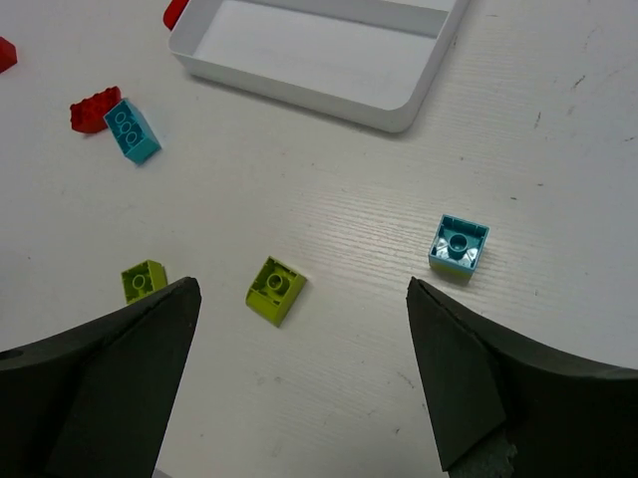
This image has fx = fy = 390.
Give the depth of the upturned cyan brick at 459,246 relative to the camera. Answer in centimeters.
27.5
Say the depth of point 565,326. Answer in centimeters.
26.9
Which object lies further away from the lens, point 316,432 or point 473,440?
point 316,432
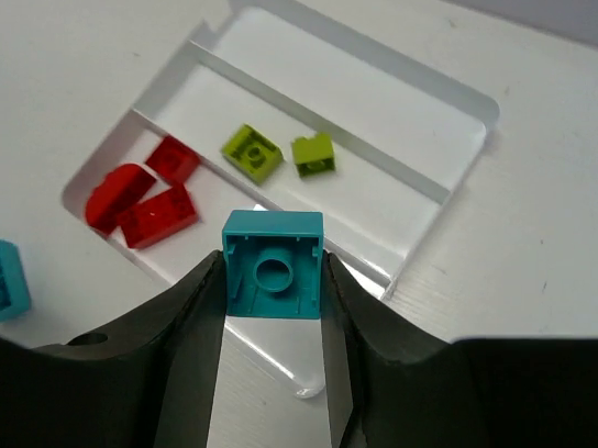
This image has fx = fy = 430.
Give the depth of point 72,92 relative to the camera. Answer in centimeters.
42.2
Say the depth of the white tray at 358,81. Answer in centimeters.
37.9
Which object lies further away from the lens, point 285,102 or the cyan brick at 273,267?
point 285,102
